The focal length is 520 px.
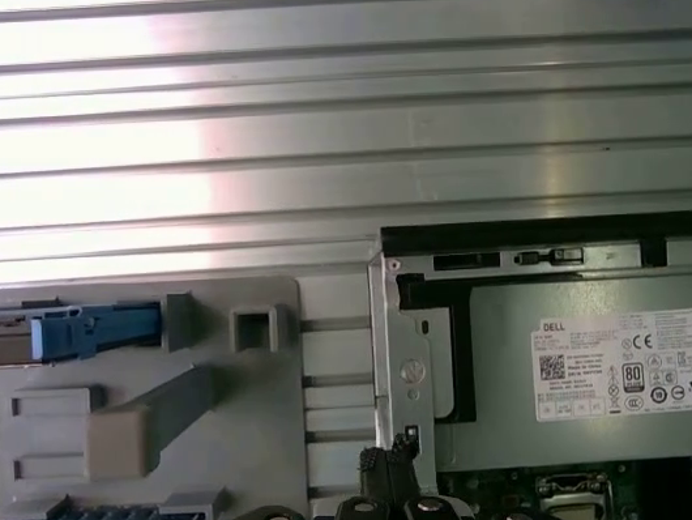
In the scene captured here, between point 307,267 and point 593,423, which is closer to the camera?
point 593,423

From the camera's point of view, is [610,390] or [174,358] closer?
[610,390]

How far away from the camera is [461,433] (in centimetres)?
21.1

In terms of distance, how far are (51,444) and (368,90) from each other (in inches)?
13.20

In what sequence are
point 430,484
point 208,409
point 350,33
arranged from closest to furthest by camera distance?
point 430,484, point 208,409, point 350,33

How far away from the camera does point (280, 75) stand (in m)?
0.378

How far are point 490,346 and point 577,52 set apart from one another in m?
0.273

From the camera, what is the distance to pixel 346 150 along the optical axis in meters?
0.376

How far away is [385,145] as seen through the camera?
37.5cm

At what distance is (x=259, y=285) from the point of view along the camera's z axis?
0.368m

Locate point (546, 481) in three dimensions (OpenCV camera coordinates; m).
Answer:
(0.136, 0.150, 0.344)

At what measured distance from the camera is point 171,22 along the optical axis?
0.380 metres

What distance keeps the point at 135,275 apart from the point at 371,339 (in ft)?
0.577

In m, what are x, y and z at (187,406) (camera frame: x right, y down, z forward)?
(-0.094, 0.087, 0.306)

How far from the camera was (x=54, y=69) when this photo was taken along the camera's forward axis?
381 millimetres

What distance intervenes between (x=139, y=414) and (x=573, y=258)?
19.6 cm

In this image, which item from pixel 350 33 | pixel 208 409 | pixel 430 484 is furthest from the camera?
pixel 350 33

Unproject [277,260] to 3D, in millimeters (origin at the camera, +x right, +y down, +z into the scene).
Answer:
(-49, 1, 373)

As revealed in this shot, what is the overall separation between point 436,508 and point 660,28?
0.408 m

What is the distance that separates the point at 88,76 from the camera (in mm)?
380

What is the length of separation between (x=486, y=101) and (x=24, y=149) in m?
0.339

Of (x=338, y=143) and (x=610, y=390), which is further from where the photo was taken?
(x=338, y=143)

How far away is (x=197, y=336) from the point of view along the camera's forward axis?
0.364 metres
